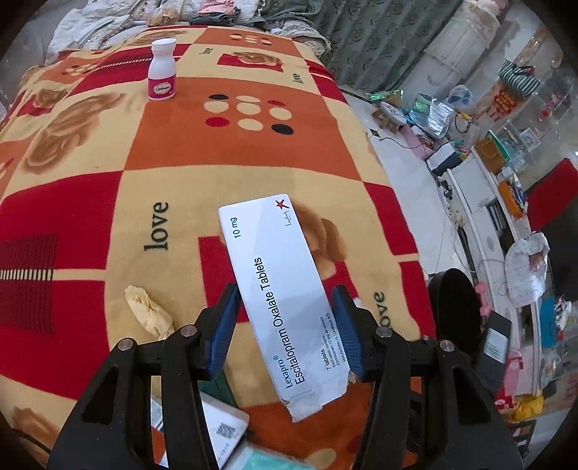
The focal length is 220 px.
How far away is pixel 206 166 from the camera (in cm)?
24.8

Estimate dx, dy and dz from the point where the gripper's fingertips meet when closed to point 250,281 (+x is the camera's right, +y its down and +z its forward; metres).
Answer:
(-0.017, -0.014, -0.028)

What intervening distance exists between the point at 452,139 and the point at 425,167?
1.417ft

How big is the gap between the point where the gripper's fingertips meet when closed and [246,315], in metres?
0.08

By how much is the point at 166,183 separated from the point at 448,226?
1700 millimetres

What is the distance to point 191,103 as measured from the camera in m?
0.29

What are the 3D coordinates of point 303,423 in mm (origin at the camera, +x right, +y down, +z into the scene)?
(17, 180, 159)

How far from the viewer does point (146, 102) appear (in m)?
0.26

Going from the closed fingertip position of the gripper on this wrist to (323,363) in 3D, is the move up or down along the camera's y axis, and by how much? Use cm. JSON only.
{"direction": "down", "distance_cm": 2.9}

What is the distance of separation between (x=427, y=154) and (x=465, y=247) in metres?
0.85

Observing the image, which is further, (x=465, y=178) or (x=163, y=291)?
(x=465, y=178)

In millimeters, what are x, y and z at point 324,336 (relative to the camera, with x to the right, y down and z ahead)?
(19, 49, 102)

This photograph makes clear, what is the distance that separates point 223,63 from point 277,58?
0.18 m

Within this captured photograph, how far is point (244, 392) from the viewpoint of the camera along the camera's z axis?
0.524 feet

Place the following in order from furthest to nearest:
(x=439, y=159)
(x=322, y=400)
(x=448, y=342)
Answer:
(x=439, y=159) → (x=322, y=400) → (x=448, y=342)

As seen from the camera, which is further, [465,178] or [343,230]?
[465,178]

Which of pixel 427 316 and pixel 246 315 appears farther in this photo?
pixel 427 316

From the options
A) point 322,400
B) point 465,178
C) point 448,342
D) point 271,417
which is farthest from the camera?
point 465,178

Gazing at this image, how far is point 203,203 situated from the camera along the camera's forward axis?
0.23 m

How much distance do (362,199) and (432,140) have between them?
192.1 cm

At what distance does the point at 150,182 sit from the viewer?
21.6cm

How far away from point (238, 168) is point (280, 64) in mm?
422

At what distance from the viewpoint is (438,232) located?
1.22 meters

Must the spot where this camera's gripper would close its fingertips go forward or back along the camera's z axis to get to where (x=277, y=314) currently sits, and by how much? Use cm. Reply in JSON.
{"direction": "back", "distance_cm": 3.2}

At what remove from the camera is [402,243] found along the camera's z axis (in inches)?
11.82

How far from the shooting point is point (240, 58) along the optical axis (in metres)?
0.42

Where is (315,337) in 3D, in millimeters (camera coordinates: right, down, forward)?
(14, 49, 100)
